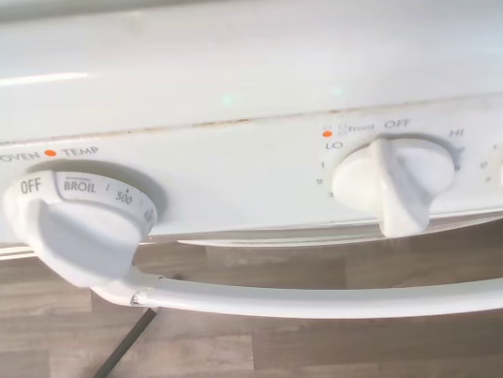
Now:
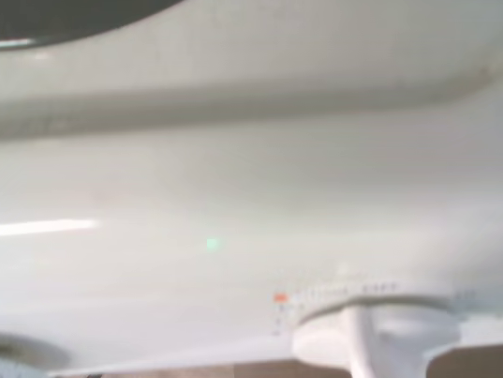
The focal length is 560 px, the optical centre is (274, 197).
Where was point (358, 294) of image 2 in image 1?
[381, 131]
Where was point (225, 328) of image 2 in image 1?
[284, 170]
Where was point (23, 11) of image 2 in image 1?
out of view
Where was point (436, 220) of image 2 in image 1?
[434, 54]
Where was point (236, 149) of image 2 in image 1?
[306, 5]
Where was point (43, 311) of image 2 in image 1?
[166, 142]
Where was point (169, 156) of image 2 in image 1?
[263, 11]
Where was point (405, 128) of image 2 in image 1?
out of view
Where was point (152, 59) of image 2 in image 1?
out of view
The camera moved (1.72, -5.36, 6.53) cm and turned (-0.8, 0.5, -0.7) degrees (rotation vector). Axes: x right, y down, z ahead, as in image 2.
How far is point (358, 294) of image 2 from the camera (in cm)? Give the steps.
Same point in image 1: (381, 131)
Lens distortion: small
Without the rotation = (381, 131) rotated by (0.8, -0.5, 0.7) degrees = (377, 124)
Disparity in y = 124 - 294 = -170 px
Pixels from centre = 124 - 197 = -73 px
Depth = (focal length * move down - pixels from centre * move ahead) / disparity = (560 * (-5.36) - (-73) * 6.53) / (-170) = (-3001.6 - (-476.69)) / (-170) = -2524.91 / (-170) = 14.9 cm
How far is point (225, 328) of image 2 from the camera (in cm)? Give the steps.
Same point in image 1: (284, 170)
Lens distortion: small
Without the rotation = (284, 170) rotated by (0.8, -0.5, 0.7) degrees = (279, 162)
Disparity in y = 162 - 328 = -166 px
Pixels from centre = 162 - 197 = -35 px
Depth = (focal length * move down - pixels from centre * move ahead) / disparity = (560 * (-5.36) - (-35) * 6.53) / (-166) = (-3001.6 - (-228.55)) / (-166) = -2773.05 / (-166) = 16.7 cm
